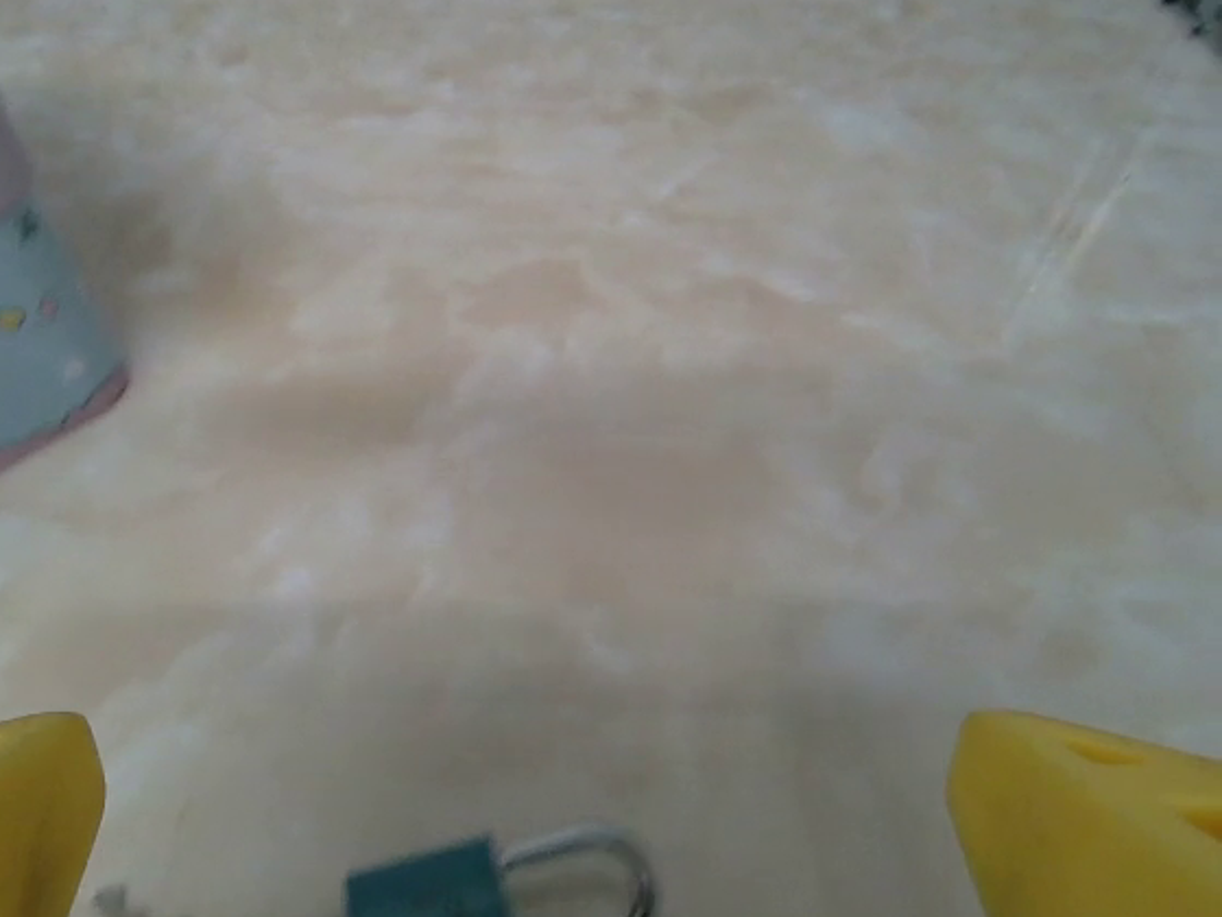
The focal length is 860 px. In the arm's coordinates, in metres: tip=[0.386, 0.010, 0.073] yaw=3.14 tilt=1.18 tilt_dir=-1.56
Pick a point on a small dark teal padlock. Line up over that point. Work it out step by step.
Small dark teal padlock: at (428, 902)
Spot straight below the gripper: (536, 905)
Offset right in the picture: about -0.016 m
Offset up in the picture: about -0.002 m
Picture right, in the arm's axes = (cos(yaw), sin(yaw)) = (cos(3.14), sin(3.14)) = (-1.000, 0.002)
Picture up, in the arm's axes = (-sin(yaw), cos(yaw)) = (-0.002, -1.000)
Move = offset right * picture right + offset up * picture up = -0.016 * (-1.000, 0.002) + (-0.002) * (-0.002, -1.000) = (0.016, 0.002) m
New position = tip + move = (0.386, 0.010) + (0.016, 0.002) = (0.402, 0.012) m
Distance to move = sqrt(0.016^2 + 0.002^2) = 0.016 m
Lined up before the move (within 0.02 m)? 0.016 < 0.02, so yes
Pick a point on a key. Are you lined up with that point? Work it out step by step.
Key: at (138, 915)
Spot straight below the gripper: (536, 905)
Offset right in the picture: about -0.066 m
Offset up in the picture: about -0.001 m
Picture right, in the arm's axes = (cos(yaw), sin(yaw)) = (cos(3.14), sin(3.14)) = (-1.000, 0.002)
Picture up, in the arm's axes = (-sin(yaw), cos(yaw)) = (-0.002, -1.000)
Move = offset right * picture right + offset up * picture up = -0.066 * (-1.000, 0.002) + (-0.001) * (-0.002, -1.000) = (0.066, 0.001) m
New position = tip + move = (0.386, 0.010) + (0.066, 0.001) = (0.452, 0.011) m
Distance to move = sqrt(0.066^2 + 0.001^2) = 0.066 m
Lined up (within 0.02 m)? 0.066 >= 0.02, so no
